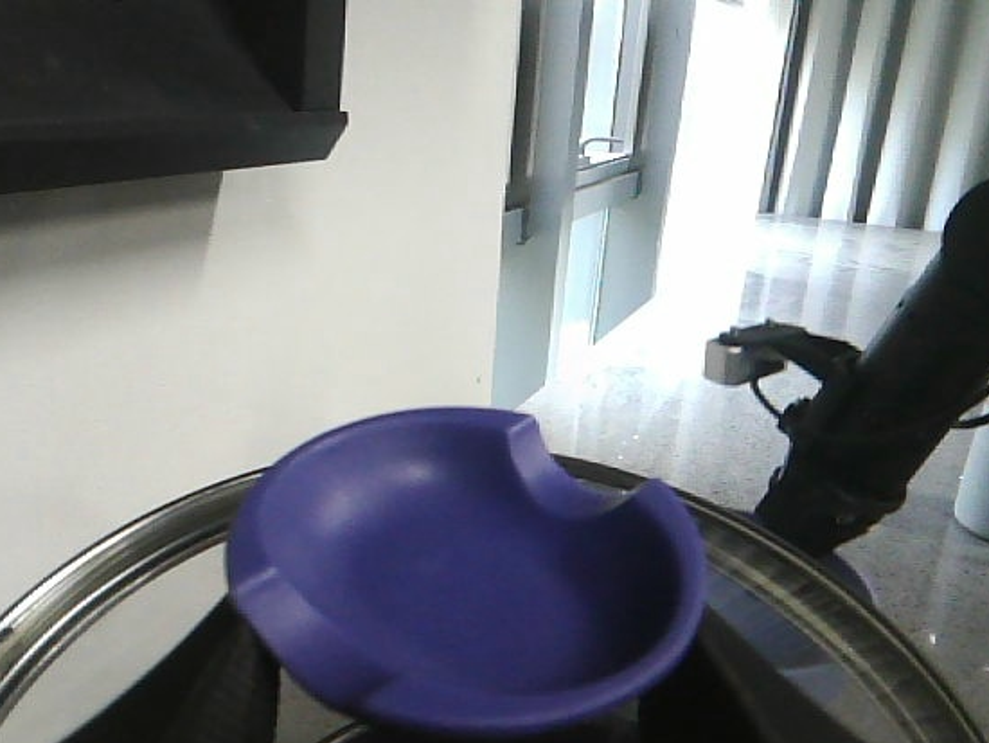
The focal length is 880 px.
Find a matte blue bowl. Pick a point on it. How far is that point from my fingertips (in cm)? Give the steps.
Where the fingertips would meet: at (465, 647), depth: about 11.6 cm
Matte blue bowl: at (434, 576), depth: about 12.7 cm
Forward = object depth - fingertip depth = 12.7 - 11.6 = 1.1 cm
Right of the fingertips: about -0.5 cm
Down from the fingertips: about -0.7 cm
Distance = sqrt(forward^2 + right^2 + down^2) = sqrt(1.1^2 + (-0.5)^2 + (-0.7)^2) = 1.4 cm
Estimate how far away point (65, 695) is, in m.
0.16
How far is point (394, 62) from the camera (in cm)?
57.7
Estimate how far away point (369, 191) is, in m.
0.58
